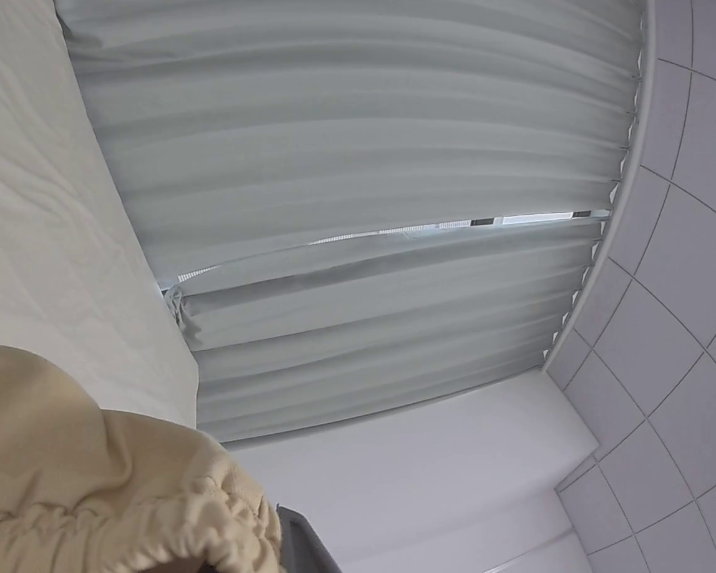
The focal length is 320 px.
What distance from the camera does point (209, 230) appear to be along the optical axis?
116.2cm

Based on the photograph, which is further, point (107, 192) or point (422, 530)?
point (422, 530)

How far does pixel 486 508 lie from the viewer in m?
1.95

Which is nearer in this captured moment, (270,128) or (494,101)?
(270,128)

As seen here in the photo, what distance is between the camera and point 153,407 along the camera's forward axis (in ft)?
2.66

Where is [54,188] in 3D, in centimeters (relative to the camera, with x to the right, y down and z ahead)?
(-65.1, -26.0, 51.6)

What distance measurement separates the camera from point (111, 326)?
67.5 centimetres

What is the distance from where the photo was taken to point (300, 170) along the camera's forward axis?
1.17 meters

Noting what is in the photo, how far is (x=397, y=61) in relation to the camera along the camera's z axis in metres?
1.06

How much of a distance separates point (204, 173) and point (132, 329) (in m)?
0.60

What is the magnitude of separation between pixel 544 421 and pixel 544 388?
300 mm

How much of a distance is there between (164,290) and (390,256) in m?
1.01

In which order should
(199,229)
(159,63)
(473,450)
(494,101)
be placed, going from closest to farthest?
(159,63) → (199,229) → (494,101) → (473,450)

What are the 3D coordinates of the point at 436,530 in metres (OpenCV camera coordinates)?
(0.657, 1.649, 1.928)

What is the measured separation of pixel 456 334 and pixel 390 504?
114.4 cm

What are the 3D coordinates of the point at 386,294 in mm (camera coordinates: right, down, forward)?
(136, 38, 1593)

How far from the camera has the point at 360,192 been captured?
1.30 m

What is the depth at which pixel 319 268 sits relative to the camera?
1406 millimetres

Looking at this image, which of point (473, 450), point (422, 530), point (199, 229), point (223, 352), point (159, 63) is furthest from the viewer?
point (473, 450)

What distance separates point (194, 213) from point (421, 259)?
3.320 ft

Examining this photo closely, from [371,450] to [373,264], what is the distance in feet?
4.32

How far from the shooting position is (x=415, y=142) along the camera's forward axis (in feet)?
4.14
